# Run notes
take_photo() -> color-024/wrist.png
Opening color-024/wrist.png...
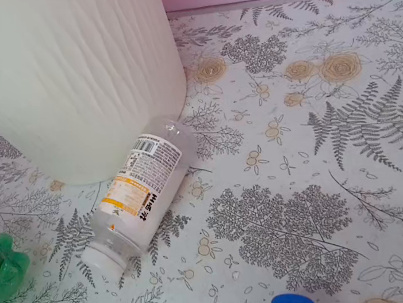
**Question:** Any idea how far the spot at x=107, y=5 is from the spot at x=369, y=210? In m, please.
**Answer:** 0.265

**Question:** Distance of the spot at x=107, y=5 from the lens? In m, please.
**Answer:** 0.317

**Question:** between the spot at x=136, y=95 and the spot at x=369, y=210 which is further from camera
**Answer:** spot at x=136, y=95

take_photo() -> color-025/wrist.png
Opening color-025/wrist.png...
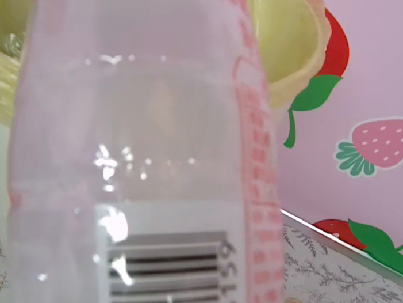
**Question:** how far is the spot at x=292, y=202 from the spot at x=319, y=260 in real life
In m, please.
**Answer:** 0.090

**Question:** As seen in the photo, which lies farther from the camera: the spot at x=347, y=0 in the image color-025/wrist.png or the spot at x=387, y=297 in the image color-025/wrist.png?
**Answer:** spot at x=387, y=297 in the image color-025/wrist.png

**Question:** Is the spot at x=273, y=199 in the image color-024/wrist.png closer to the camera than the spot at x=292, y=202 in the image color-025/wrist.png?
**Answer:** yep

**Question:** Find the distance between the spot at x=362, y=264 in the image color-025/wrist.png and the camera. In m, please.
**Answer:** 0.548

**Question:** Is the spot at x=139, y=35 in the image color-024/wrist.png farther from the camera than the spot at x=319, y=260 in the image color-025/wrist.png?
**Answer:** nope

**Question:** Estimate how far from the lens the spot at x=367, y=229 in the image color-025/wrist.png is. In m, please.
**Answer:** 0.566

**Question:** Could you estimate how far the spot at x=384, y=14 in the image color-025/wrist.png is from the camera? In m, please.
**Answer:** 0.431

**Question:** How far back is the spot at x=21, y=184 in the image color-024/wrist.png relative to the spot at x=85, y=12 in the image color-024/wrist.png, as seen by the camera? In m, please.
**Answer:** 0.172

